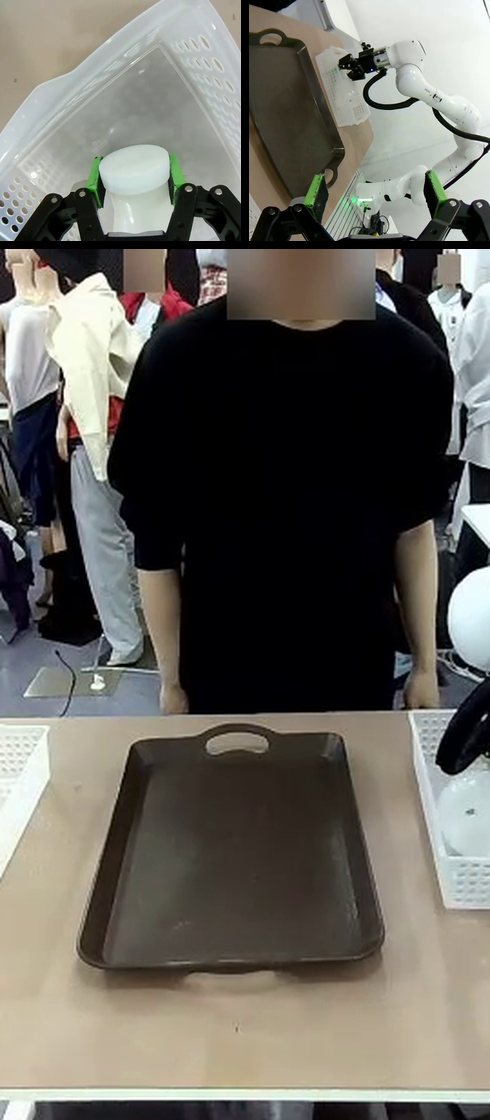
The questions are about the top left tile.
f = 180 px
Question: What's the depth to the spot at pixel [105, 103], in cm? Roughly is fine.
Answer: 15cm.

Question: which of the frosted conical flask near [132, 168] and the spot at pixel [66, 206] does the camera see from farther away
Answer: The frosted conical flask near [132, 168].

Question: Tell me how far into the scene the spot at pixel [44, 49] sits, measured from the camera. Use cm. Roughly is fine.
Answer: 13cm.

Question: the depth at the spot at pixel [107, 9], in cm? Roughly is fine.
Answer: 12cm.

